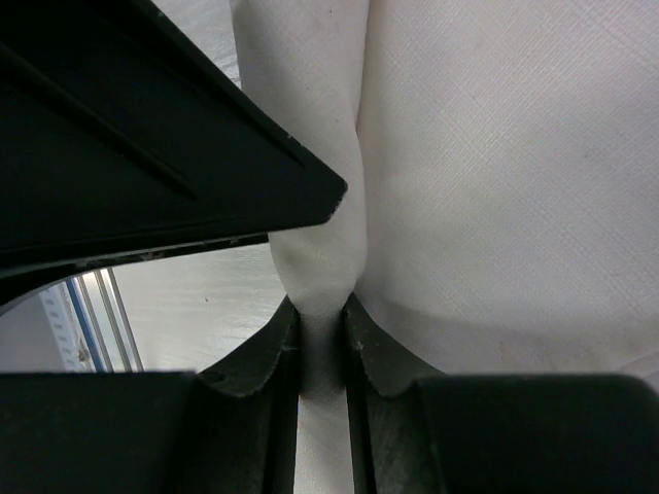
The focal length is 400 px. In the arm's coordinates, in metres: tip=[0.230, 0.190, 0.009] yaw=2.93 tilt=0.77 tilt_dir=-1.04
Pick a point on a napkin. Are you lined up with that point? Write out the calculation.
Napkin: pixel (314, 247)
Where the gripper would land if lowered vertically: (332, 297)
Offset right in the image ≈ 0.005 m (measured parallel to the ground, though from here the point appears left of the landing spot)
Offset up in the image ≈ 0.027 m
Image right, in the arm's axes = (cos(yaw), sin(yaw)) = (cos(2.93), sin(2.93)) = (-0.978, 0.210)
Image up, in the arm's axes = (-sin(yaw), cos(yaw)) = (-0.210, -0.978)
Move = offset right · image right + offset up · image up = 0.005 · (-0.978, 0.210) + 0.027 · (-0.210, -0.978) = (-0.011, -0.025) m
Goal = tip + move = (0.230, 0.190) + (-0.011, -0.025) = (0.219, 0.165) m
Length of the move = √((-0.011)² + (-0.025)²) = 0.027 m
Lined up (within 0.02 m)? 0.027 ≥ 0.02, so no
